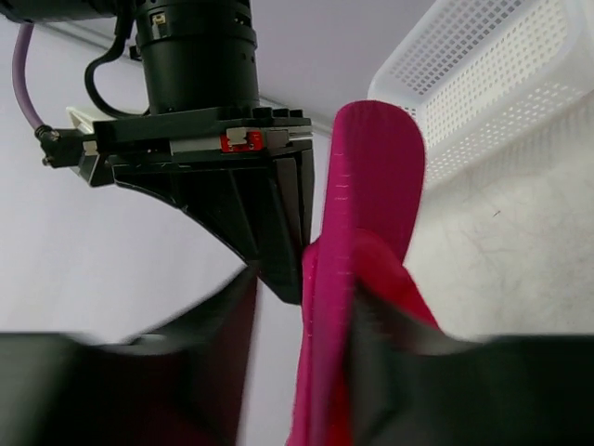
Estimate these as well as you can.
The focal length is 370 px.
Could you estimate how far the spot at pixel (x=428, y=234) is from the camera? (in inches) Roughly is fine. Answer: Maybe 23 in.
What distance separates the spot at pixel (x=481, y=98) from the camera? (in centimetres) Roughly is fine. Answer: Roughly 55 cm.
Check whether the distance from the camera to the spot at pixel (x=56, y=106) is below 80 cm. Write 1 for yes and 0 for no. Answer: 1
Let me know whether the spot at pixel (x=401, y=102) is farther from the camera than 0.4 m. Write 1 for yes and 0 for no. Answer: 1
